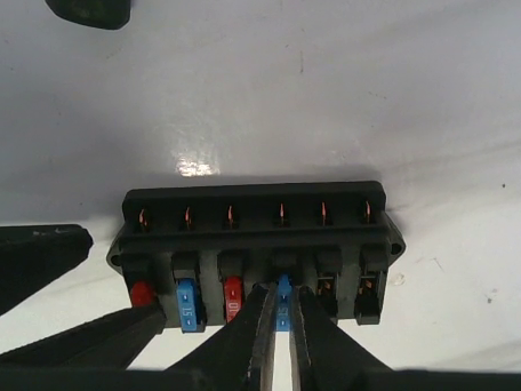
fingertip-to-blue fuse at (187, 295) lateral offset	3 cm left.
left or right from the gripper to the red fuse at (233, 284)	Left.
